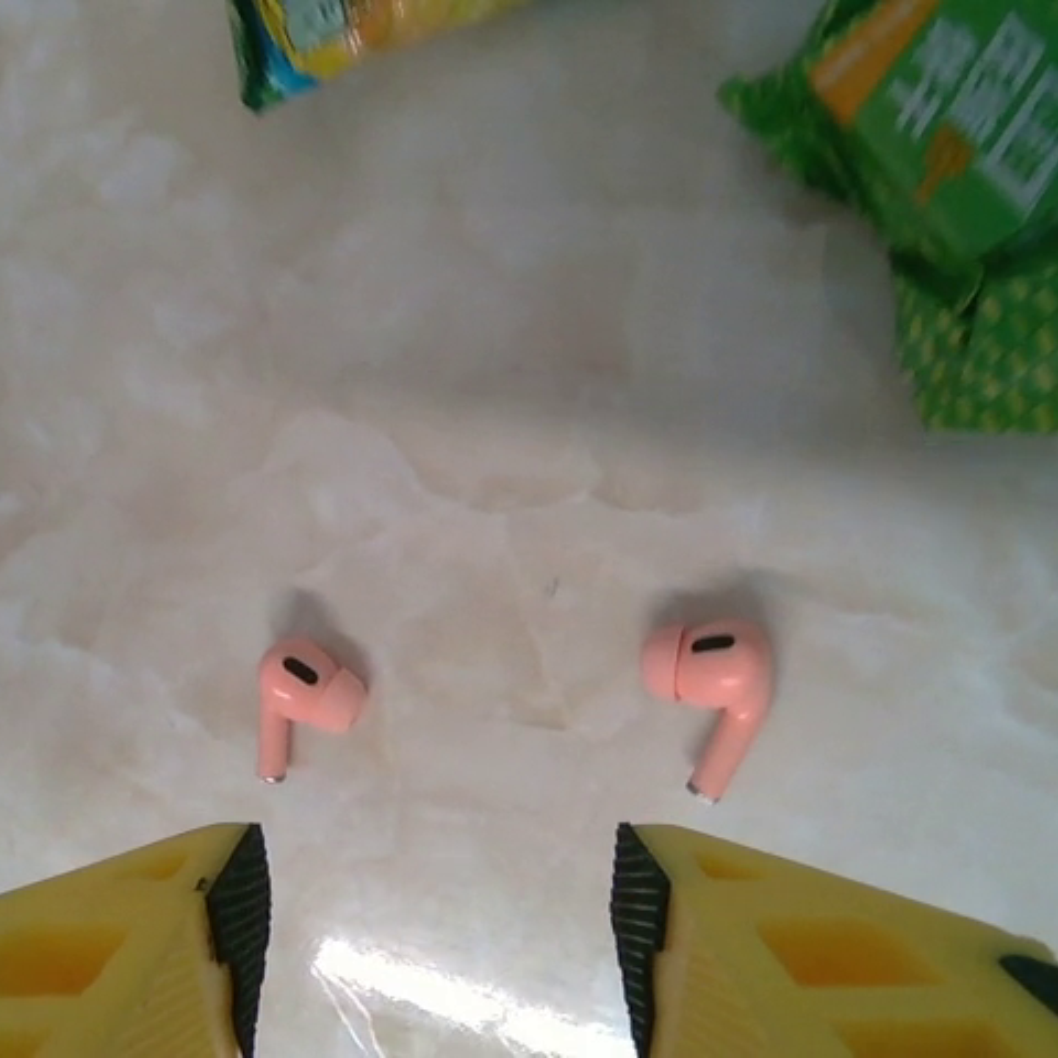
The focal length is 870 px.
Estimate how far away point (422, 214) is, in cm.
17.0
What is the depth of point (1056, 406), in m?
0.121
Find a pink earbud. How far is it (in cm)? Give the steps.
Pixel: (307, 688)
Edge pixels: (261, 710), (360, 710)
Span in the image = 360 − 261 = 99 px
Physical span ≈ 2.1 cm
Depth = focal length × physical span ÷ span in the image = 870 × 2.1 ÷ 99 = 18.5 cm
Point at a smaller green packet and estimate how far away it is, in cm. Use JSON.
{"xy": [973, 122], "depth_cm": 12.2}
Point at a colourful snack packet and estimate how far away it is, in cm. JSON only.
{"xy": [296, 45], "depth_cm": 15.7}
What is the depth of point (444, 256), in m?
0.169
